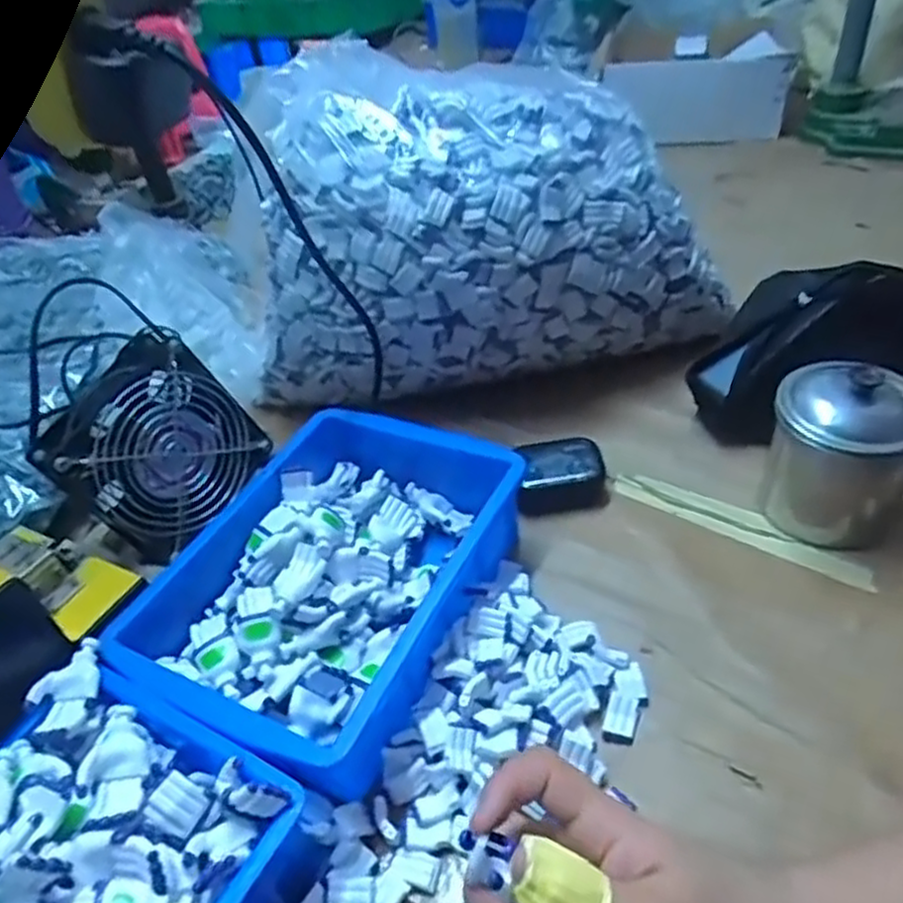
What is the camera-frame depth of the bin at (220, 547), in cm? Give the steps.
Edges: (452, 432), (259, 758)
Physical size across the line of sight ≈ 25.1 cm
Size in pixels = √((452 − 259)² + (758 − 432)²) = 379 px
Focal length ≈ 730 px
Distance = focal length × physical size / size in pixels = 730 × 25.1 / 379 = 48.3 cm
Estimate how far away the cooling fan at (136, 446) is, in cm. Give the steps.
Edges: (199, 359), (68, 499)
Physical size across the line of sight ≈ 13.4 cm
Size in pixels = √((199 − 68)² + (499 − 359)²) = 192 px
Distance = focal length × physical size / size in pixels = 730 × 13.4 / 192 = 50.9 cm
